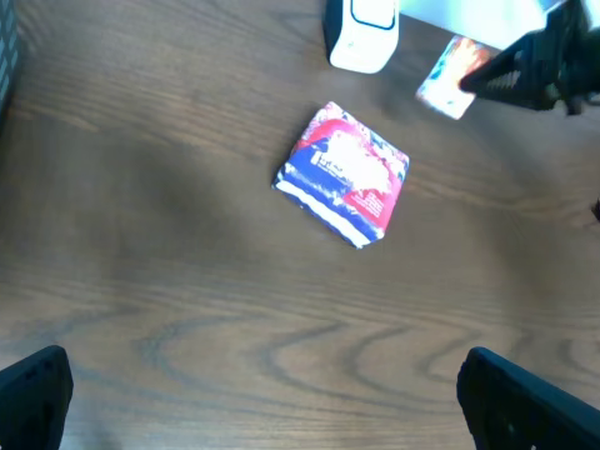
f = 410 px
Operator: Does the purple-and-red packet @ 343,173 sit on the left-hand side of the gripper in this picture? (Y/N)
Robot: N
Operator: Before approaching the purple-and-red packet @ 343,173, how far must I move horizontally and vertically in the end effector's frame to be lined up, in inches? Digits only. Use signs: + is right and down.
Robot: (3.6, 3.1)
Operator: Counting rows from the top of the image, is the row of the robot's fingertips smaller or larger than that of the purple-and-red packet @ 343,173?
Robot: larger
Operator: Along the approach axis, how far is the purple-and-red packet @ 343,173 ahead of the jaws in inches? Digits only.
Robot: 14.6
